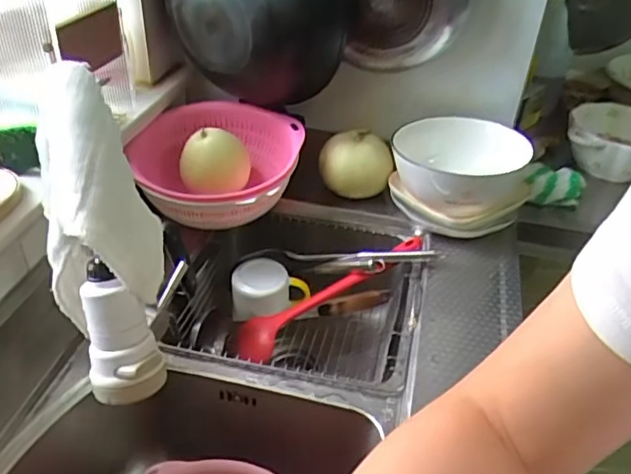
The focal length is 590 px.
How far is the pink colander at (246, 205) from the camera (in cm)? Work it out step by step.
Endpoints: (125, 154), (300, 154)
True span ≈ 26.2 cm
Span in pixels = 300 − 125 = 175 px
Depth = focal length × true span / span in pixels = 590 × 26.2 / 175 = 88.3 cm
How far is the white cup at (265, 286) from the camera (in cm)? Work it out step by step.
Endpoints: (261, 257), (261, 316)
True span ≈ 8.8 cm
Span in pixels = 316 − 257 = 59 px
Depth = focal length × true span / span in pixels = 590 × 8.8 / 59 = 88.0 cm
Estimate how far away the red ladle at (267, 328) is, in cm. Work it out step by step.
Endpoints: (245, 360), (414, 236)
True span ≈ 30.2 cm
Span in pixels = √((414 − 245)² + (360 − 236)²) = 210 px
Depth = focal length × true span / span in pixels = 590 × 30.2 / 210 = 84.8 cm
